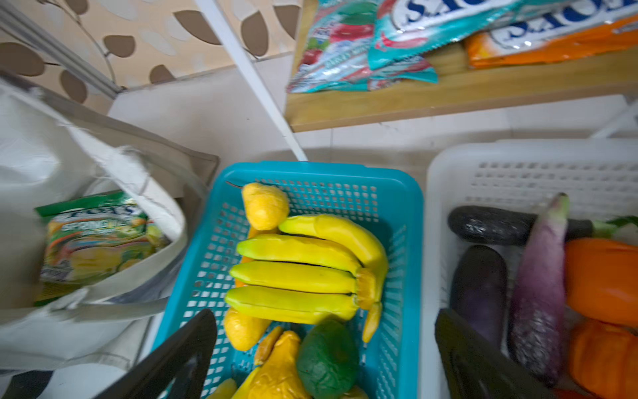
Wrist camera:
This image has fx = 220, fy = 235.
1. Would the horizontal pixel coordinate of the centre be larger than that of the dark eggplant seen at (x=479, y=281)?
no
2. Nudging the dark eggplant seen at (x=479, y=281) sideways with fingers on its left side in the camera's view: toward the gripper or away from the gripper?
away from the gripper
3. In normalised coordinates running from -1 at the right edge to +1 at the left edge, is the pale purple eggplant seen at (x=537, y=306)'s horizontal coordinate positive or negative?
negative
